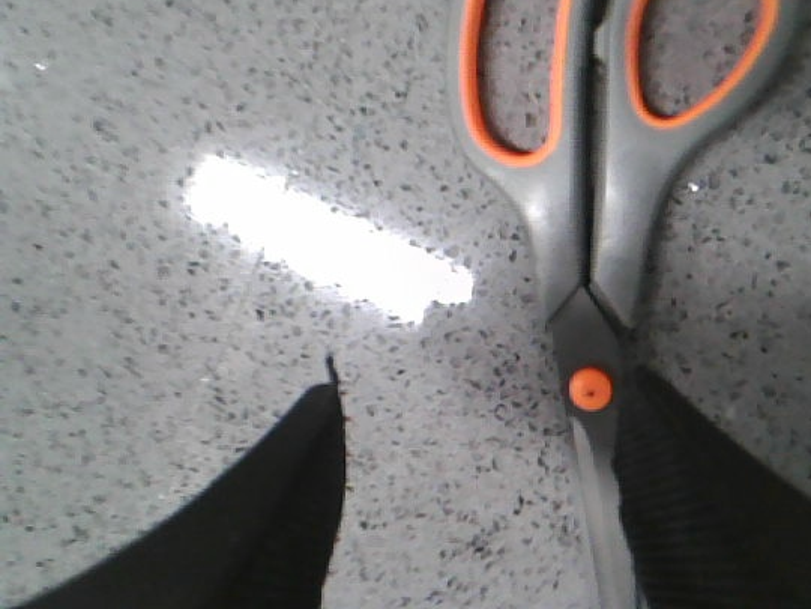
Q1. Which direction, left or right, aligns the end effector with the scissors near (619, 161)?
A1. right

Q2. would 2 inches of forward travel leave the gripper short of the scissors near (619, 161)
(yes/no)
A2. yes

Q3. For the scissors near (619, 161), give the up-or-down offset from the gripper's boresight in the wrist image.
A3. 1.0 inches up

